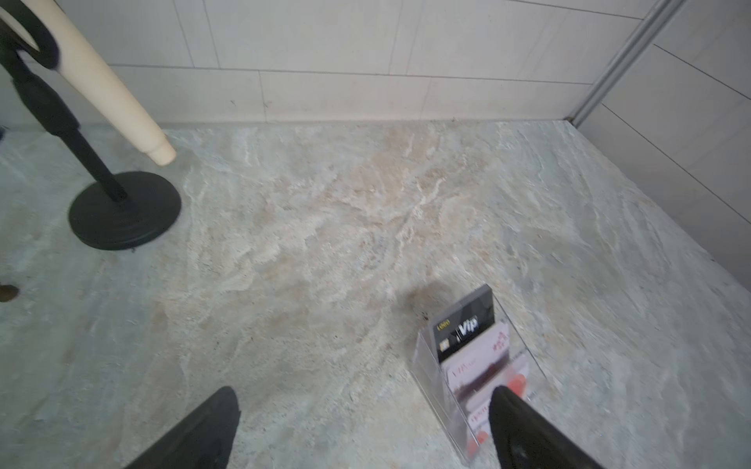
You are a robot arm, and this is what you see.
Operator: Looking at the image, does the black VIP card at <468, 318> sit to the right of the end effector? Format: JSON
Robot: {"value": true}
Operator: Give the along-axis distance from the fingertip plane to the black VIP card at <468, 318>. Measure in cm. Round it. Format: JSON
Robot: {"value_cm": 14}
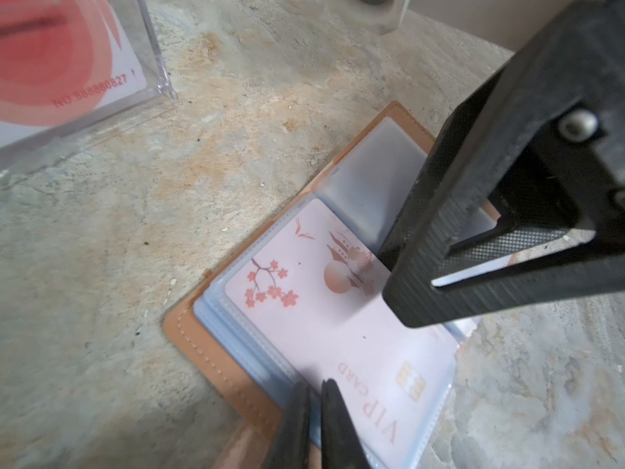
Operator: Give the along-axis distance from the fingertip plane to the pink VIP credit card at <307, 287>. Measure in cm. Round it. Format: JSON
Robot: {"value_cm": 3}
